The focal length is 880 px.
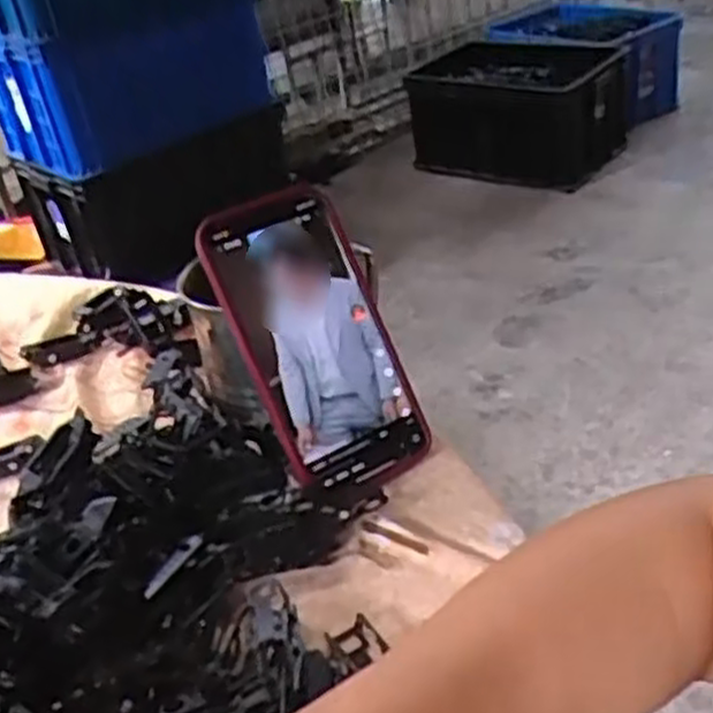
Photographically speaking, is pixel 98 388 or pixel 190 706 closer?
pixel 190 706

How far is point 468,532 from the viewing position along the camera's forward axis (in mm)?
432

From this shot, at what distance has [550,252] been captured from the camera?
196.1 cm

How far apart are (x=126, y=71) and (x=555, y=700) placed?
1.23m

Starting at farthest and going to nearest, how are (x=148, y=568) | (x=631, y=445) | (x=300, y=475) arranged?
(x=631, y=445) > (x=300, y=475) > (x=148, y=568)

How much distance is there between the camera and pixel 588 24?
2.04 metres

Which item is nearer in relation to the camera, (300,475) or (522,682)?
(522,682)

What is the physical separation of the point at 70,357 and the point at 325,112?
1386mm

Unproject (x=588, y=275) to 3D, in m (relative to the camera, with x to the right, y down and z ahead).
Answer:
(0.501, -0.175, 1.889)

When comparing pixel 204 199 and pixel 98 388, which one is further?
pixel 204 199

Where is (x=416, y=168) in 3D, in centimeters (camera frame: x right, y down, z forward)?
(13.8, -43.3, 202.3)

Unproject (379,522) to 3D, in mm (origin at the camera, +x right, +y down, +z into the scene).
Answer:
(12, 83, 438)

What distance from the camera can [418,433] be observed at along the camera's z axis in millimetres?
471

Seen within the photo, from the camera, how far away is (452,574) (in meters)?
0.41

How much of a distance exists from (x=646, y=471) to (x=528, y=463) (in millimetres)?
206

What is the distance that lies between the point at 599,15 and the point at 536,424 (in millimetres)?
1073

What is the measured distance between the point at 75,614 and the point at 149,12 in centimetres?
108.4

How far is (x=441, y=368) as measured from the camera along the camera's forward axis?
1.67 metres

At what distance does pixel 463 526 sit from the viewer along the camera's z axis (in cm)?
43.5

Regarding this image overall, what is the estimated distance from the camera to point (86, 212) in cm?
152.6

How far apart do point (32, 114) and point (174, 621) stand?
49.47 inches

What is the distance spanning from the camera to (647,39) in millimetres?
2515

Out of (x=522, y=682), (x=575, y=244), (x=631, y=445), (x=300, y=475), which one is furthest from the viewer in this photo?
(x=575, y=244)
